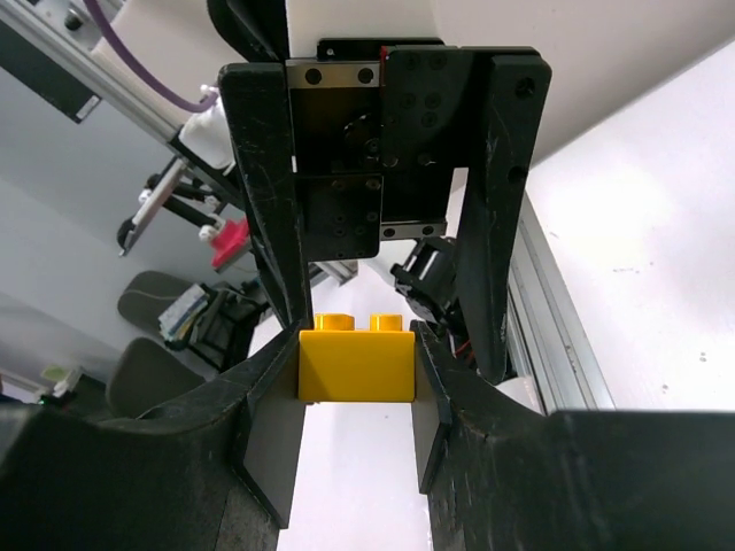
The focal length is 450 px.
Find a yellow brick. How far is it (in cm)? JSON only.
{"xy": [348, 364], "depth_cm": 12.0}
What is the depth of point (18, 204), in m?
2.348
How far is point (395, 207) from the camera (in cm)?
21.3
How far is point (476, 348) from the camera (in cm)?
18.9
